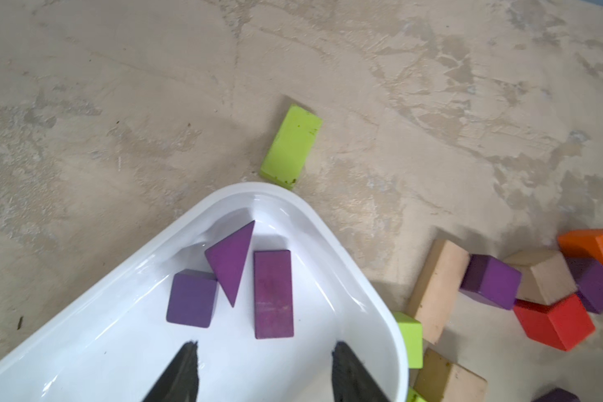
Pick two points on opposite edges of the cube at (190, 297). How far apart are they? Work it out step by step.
Real size ≈ 2.9 cm
Edge pixels: (170, 294), (214, 302)
Apparent size = sqrt((214 - 170)^2 + (302 - 294)^2) = 45 px
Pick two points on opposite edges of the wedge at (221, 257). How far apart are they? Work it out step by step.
Real size ≈ 2.7 cm
Edge pixels: (205, 253), (244, 263)
Apparent size = sqrt((244 - 205)^2 + (263 - 253)^2) = 40 px
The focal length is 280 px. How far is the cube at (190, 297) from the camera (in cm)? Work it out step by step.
Depth = focal length * real size / apparent size = 280 * 2.9 / 45 = 18.0 cm
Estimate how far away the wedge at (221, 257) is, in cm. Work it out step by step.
Depth = focal length * real size / apparent size = 280 * 2.7 / 40 = 18.9 cm
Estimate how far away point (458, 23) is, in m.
0.257
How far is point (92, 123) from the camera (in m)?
0.222
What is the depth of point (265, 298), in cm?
20.0
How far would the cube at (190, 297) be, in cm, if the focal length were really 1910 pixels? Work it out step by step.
Depth = focal length * real size / apparent size = 1910 * 2.9 / 45 = 123.1 cm
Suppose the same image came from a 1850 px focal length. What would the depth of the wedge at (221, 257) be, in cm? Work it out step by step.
Depth = focal length * real size / apparent size = 1850 * 2.7 / 40 = 124.9 cm
